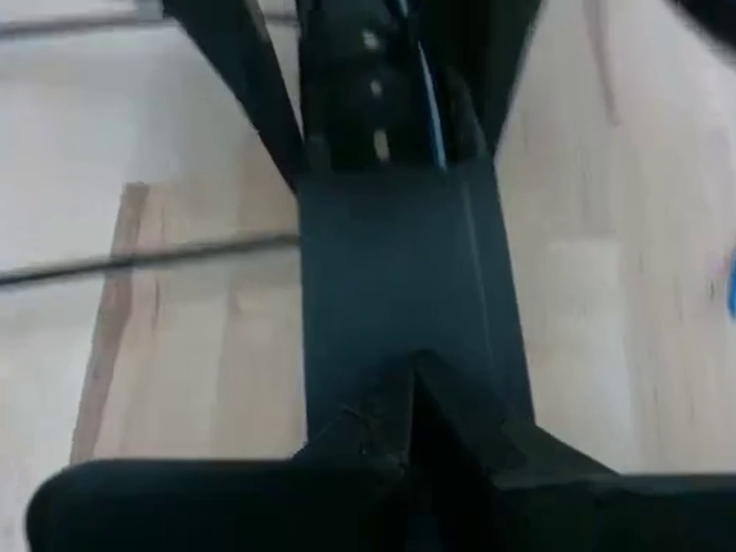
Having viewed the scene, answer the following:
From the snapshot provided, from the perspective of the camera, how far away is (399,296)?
0.11 m

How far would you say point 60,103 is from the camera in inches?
6.57

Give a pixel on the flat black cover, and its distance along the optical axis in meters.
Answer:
(397, 292), 0.107 meters

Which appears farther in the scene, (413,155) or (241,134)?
(241,134)

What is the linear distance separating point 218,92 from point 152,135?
0.086 feet

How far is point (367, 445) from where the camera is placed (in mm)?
63

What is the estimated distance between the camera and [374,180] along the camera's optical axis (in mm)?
114

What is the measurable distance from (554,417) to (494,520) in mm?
87

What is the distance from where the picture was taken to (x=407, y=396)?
7.9cm

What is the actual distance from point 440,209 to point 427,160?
0.01 m

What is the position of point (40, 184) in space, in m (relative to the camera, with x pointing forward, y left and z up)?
(0.159, 0.107, 0.030)

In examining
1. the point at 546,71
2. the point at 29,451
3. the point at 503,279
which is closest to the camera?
the point at 503,279

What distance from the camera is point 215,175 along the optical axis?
6.23 inches

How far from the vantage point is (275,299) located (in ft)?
0.49

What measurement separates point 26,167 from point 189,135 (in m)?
0.06

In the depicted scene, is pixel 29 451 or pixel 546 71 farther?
pixel 546 71

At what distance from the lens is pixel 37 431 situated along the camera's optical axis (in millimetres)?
142

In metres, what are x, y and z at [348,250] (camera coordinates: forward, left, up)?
(0.109, 0.004, 0.006)
